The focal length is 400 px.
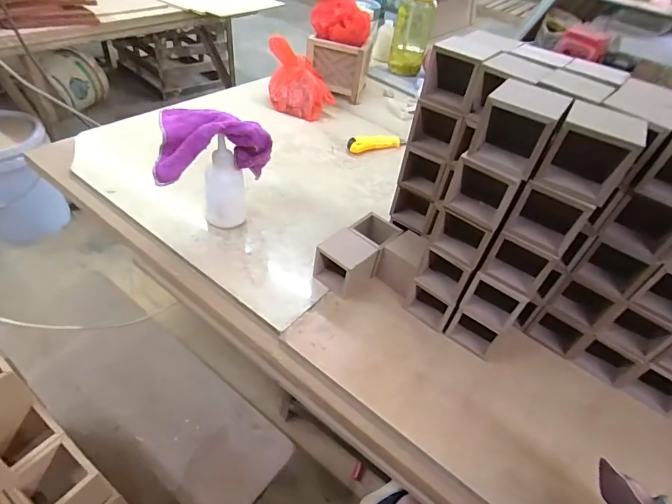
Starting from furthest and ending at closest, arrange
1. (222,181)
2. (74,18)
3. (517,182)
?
(74,18) > (222,181) > (517,182)

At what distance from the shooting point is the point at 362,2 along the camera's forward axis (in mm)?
1062

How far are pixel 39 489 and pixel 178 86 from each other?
233.2cm

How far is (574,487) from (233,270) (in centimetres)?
47.4

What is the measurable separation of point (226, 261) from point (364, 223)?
21.0cm

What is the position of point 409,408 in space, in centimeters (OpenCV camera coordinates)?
(8.2, 17.7, 45.2)

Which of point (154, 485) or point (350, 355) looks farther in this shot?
point (154, 485)

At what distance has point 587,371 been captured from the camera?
1.716 ft

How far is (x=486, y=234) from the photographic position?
0.42m

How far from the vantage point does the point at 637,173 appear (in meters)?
0.38

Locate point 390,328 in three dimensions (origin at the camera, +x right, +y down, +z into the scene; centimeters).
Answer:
(7.1, 9.8, 51.9)

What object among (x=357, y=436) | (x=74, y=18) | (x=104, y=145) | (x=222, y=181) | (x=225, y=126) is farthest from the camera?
(x=74, y=18)

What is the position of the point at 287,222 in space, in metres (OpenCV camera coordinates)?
(-0.079, -0.048, 0.658)

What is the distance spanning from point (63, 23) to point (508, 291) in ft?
4.82

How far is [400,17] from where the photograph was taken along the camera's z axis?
1097 mm

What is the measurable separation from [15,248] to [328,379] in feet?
5.16

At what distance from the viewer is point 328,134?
0.88 meters

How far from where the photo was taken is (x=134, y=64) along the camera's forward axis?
2444 millimetres

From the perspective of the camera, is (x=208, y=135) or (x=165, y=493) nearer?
(x=208, y=135)

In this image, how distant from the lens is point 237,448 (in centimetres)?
63.6

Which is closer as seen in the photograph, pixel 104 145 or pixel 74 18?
pixel 104 145

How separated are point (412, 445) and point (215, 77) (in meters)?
2.52

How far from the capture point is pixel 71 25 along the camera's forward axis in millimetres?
1224
